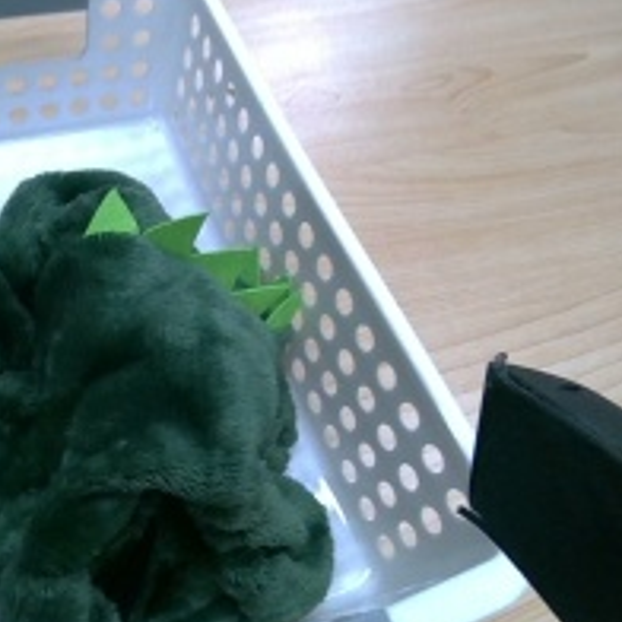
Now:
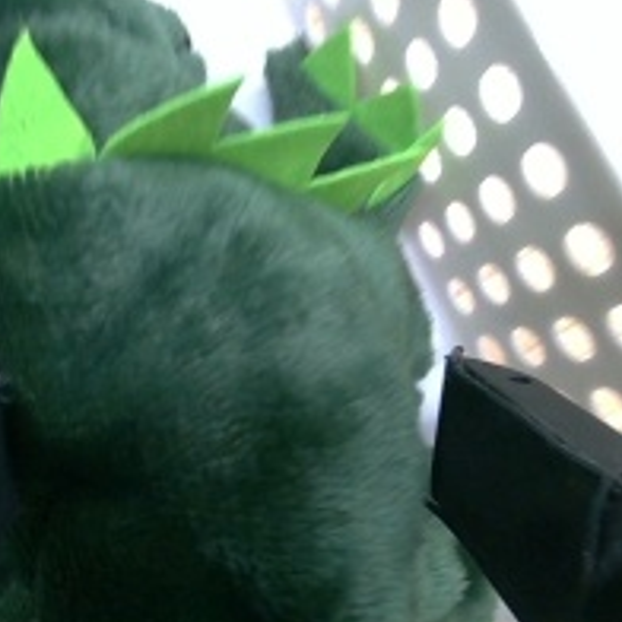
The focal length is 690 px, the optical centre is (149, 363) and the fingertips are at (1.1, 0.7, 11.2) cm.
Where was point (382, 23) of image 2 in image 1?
[274, 246]
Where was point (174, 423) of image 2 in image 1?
[161, 327]
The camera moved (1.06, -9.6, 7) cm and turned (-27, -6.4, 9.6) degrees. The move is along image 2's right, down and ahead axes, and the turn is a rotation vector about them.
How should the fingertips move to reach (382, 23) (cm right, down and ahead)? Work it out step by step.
In image 1: (274, 246)
Lens distortion: small
With the camera's turn undone = (274, 246) rotated by (27, 6.4, -9.6) degrees = (338, -194)
Shift in y = -194 - 23 = -217 px
Pixels from centre = -194 - 363 = -557 px
Depth = (focal length × move down - pixels from centre × move ahead) / shift = (690 × (-9.6) - (-557) × 7) / (-217) = (-6624 - (-3899)) / (-217) = -2725 / (-217) = 12.6 cm
Right of the camera = (x - centre x) × depth / focal length = (382 - 149) × 12.6 / 690 = 4.3 cm
Down from the camera = (y - centre y) × depth / focal length = (23 - 363) × 12.6 / 690 = -6.2 cm
From the fingertips = (right, down, depth) - fingertips = (4.3, -6.2, 12.6) - (1.1, 0.7, 11.2) = (3.2, -6.9, 1.4) cm
Would closing now pinch that exact spot? no
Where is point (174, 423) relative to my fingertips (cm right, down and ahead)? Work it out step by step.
In image 1: (161, 327)
Lens distortion: small
With the camera's turn undone = (161, 327) rotated by (27, 6.4, -9.6) degrees = (210, -45)
Shift in y = -45 - 423 = -468 px
Pixels from centre = -45 - 363 = -408 px
Depth = (focal length × move down - pixels from centre × move ahead) / shift = (690 × (-9.6) - (-408) × 7) / (-468) = (-6624 - (-2856)) / (-468) = -3768 / (-468) = 8.1 cm
Right of the camera = (x - centre x) × depth / focal length = (174 - 149) × 8.1 / 690 = 0.3 cm
Down from the camera = (y - centre y) × depth / focal length = (423 - 363) × 8.1 / 690 = 0.7 cm
From the fingertips = (right, down, depth) - fingertips = (0.3, 0.7, 8.1) - (1.1, 0.7, 11.2) = (-0.8, 0.0, -3.1) cm
Would closing now pinch that exact spot? maybe
